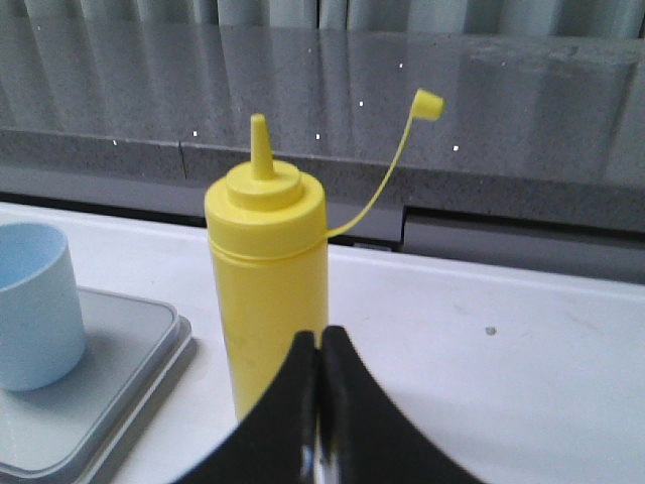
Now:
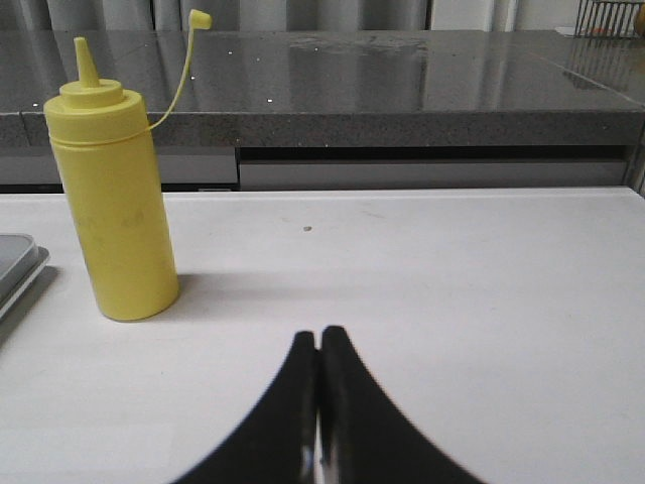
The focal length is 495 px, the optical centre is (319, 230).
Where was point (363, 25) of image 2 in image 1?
[558, 26]
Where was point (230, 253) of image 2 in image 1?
[391, 355]
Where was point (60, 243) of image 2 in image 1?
[204, 304]
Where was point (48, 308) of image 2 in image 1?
[183, 406]
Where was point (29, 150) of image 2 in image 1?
[184, 182]
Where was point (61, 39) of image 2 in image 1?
[226, 38]
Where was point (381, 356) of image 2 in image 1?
out of view
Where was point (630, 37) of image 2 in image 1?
out of view
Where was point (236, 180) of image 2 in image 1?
[399, 239]
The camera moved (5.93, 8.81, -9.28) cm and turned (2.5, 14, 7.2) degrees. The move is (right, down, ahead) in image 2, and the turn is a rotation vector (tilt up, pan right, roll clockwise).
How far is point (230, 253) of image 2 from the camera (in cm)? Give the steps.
Match in image 1: (391, 355)
Lens distortion: small
Corrected for the turn = (391, 355) rotated by (-2.5, -14, -7.2) degrees = (286, 375)
Disparity in y = 375 - 253 = 122 px
Pixels from centre = 375 - 230 = 145 px
Depth = (focal length * move down - pixels from centre * move ahead) / disparity = (495 * 8.81 - 145 * (-9.28)) / 122 = (4360.95 - (-1345.6)) / 122 = 5706.55 / 122 = 46.8 cm
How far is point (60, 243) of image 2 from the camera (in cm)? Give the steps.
Match in image 1: (204, 304)
Lens distortion: small
Corrected for the turn = (204, 304) rotated by (-2.5, -14, -7.2) degrees = (78, 358)
Disparity in y = 358 - 243 = 115 px
Pixels from centre = 358 - 230 = 128 px
Depth = (focal length * move down - pixels from centre * move ahead) / disparity = (495 * 8.81 - 128 * (-9.28)) / 115 = (4360.95 - (-1187.84)) / 115 = 5548.79 / 115 = 48.3 cm
